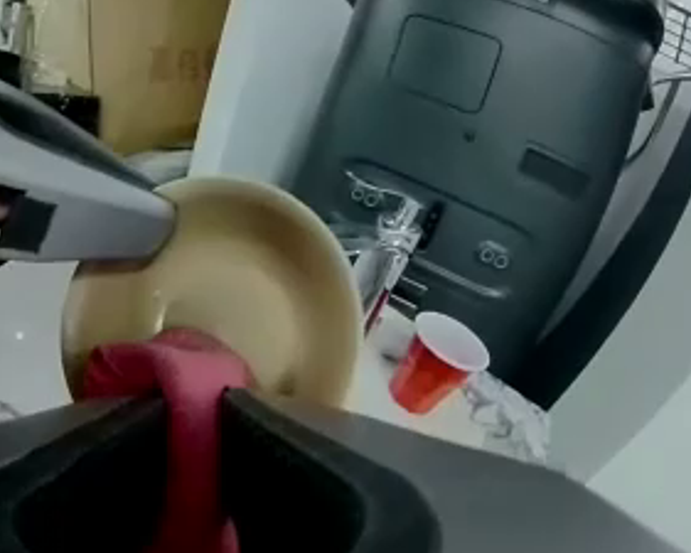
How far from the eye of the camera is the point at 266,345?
15.7cm

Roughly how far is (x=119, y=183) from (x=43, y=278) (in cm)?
23.5

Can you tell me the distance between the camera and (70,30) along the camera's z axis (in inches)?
20.58

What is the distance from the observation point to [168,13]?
0.63 metres

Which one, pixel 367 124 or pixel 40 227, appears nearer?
pixel 40 227

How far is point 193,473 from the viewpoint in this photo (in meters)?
0.10

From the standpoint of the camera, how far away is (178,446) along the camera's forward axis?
9.9 cm

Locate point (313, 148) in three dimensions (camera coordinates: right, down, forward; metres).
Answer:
(-0.052, -0.243, 0.695)

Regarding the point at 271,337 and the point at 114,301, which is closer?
the point at 114,301

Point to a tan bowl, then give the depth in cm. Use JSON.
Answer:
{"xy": [242, 281], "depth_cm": 15.5}

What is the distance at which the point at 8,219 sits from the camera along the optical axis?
0.07m

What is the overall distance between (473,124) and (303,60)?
18.03 inches

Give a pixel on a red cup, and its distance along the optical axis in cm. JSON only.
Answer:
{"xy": [441, 360], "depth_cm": 33.1}

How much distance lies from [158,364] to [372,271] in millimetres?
262

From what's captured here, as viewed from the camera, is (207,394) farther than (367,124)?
No

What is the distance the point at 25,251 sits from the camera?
0.08m

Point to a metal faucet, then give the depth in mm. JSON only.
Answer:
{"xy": [382, 239], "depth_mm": 327}

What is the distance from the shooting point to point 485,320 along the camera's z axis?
0.68 m

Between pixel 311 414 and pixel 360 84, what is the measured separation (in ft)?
2.05

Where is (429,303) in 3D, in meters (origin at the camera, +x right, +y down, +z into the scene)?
(0.146, 0.048, 0.691)
